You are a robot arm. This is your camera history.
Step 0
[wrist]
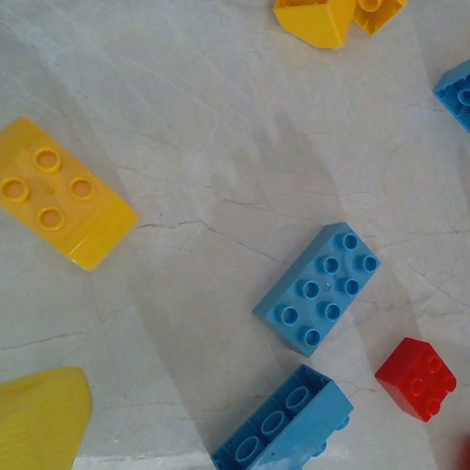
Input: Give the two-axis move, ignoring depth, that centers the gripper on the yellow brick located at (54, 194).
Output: 0.09 metres to the left and 0.02 metres up
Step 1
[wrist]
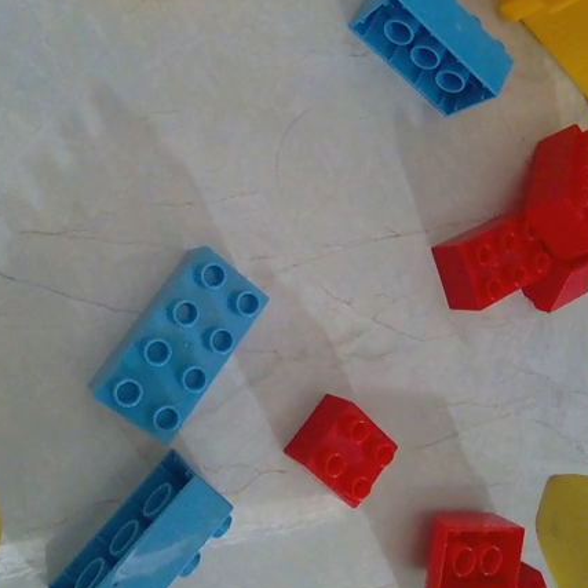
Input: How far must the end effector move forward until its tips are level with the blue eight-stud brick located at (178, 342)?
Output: about 0.09 metres
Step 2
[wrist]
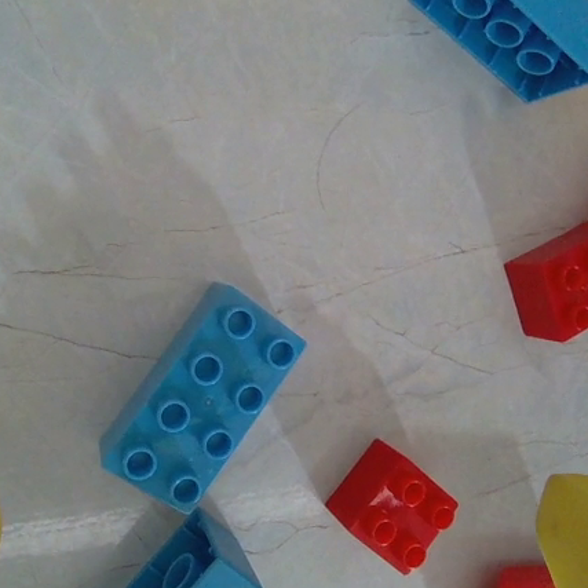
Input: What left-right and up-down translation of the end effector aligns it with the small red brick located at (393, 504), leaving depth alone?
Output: 0.04 metres to the right and 0.07 metres down
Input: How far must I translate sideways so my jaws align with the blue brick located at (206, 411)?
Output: 0.02 metres to the left
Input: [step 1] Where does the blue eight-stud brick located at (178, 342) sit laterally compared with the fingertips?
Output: 0.03 metres to the left
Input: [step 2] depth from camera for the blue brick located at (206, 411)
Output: about 0.16 metres
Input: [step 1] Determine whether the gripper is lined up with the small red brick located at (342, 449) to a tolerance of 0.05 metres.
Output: no
